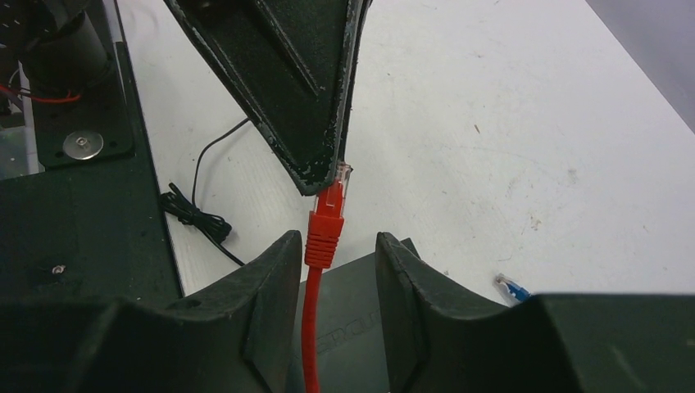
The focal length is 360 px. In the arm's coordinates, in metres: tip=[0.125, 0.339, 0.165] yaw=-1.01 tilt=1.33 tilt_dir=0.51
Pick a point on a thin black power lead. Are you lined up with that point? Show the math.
Thin black power lead: at (211, 224)
Where the gripper would land if it went straight down: (337, 239)
Gap right in the picture ≈ -0.077 m
Gap up in the picture ≈ 0.058 m
Picture right, in the arm's axes = (cos(yaw), sin(yaw)) = (cos(-1.01), sin(-1.01)) = (0.532, -0.847)
Picture up, in the arm's axes = (-sin(yaw), cos(yaw)) = (0.847, 0.532)
Move = gap right × picture right + gap up × picture up = -0.077 × (0.532, -0.847) + 0.058 × (0.847, 0.532) = (0.008, 0.096) m
Goal = tip + move = (0.125, 0.339) + (0.008, 0.096) = (0.133, 0.435) m
Length of the move = √(0.008² + 0.096²) = 0.096 m
Lined up (within 0.02 m)? 0.096 ≥ 0.02, so no
